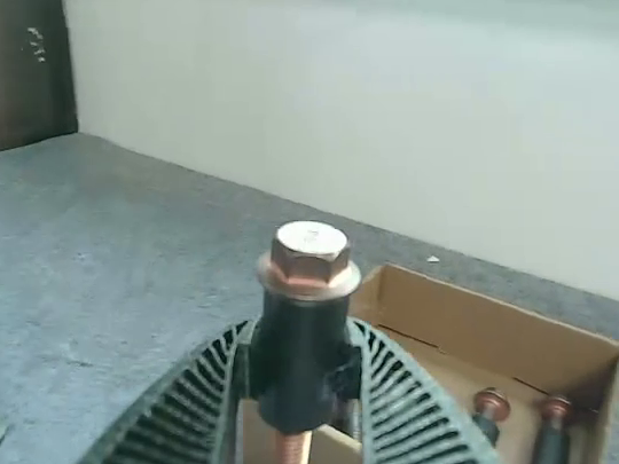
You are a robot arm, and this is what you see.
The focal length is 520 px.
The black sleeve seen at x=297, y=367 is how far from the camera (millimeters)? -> 111 millimeters
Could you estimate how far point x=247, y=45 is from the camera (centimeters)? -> 54.4 centimeters
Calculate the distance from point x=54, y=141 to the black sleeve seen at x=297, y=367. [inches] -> 28.2 inches
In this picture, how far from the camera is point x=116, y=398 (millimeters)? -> 305 millimeters
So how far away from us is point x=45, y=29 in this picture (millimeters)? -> 668 millimeters
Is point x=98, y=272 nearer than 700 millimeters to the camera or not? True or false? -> true
